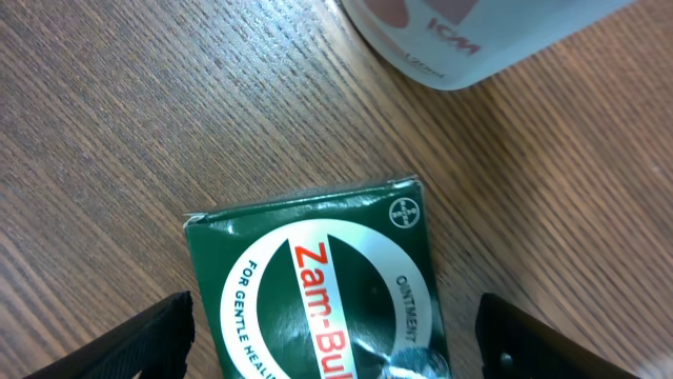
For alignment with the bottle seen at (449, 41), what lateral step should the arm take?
Right: 2.3 centimeters.
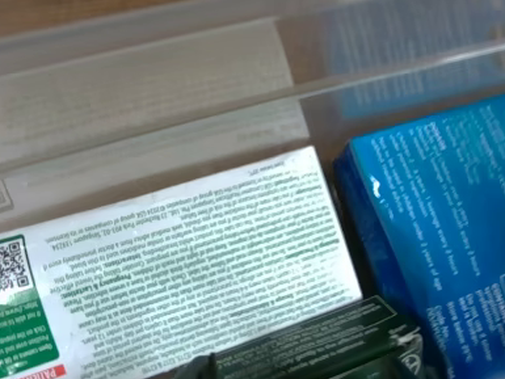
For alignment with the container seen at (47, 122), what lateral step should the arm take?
Left: 8.7 centimeters.
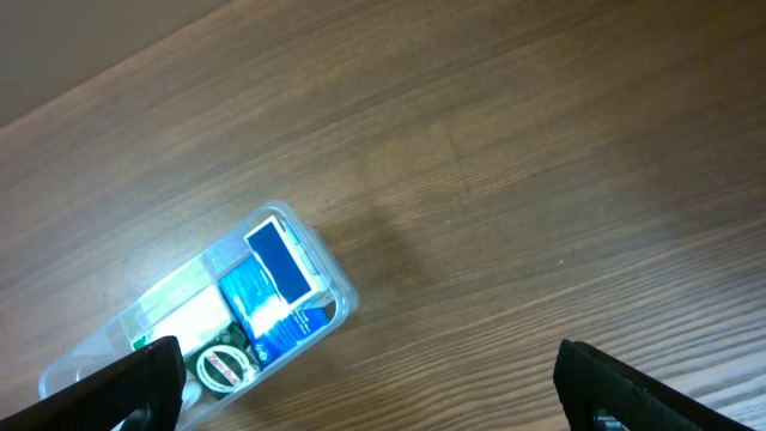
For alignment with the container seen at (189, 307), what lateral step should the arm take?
Left: 21.4 centimeters.
